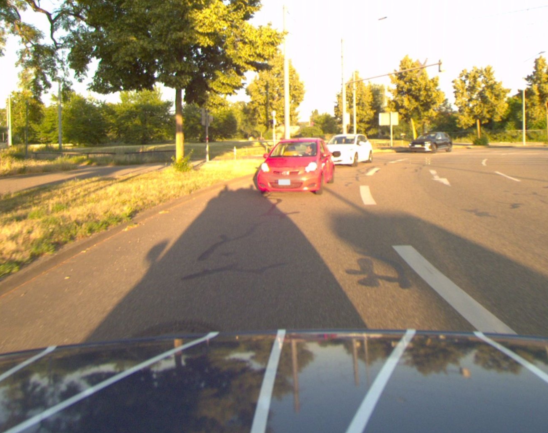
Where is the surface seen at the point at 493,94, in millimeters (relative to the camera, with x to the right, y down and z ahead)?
(23314, -12792, 38313)

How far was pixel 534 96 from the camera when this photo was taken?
4196 cm

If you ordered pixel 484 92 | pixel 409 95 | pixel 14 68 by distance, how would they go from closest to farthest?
pixel 14 68, pixel 409 95, pixel 484 92

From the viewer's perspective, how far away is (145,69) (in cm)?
1301

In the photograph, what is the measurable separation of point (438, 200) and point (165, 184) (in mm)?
8204

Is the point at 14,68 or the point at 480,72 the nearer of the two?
the point at 14,68

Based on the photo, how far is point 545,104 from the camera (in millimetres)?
44113

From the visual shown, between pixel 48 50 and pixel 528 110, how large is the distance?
48.2 metres

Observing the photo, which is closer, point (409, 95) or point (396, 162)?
point (396, 162)

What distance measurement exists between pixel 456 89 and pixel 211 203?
137ft

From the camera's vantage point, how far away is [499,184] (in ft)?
37.6

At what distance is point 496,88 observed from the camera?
3803 centimetres

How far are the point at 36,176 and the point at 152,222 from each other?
10509mm

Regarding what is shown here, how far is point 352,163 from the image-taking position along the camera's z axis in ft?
57.2

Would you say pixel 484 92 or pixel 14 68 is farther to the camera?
pixel 484 92

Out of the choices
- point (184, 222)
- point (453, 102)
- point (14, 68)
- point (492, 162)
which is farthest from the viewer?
point (453, 102)

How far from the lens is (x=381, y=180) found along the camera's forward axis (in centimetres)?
1321

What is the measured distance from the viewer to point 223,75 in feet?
48.8

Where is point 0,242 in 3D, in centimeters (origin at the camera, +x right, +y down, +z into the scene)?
(-413, 34, 609)

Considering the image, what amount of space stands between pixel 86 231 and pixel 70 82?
41.3 feet

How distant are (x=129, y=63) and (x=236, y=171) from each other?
6765 mm

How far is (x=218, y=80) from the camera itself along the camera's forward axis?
14.2m

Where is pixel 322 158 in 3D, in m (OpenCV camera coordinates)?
(1.55, -1.88, 12.02)
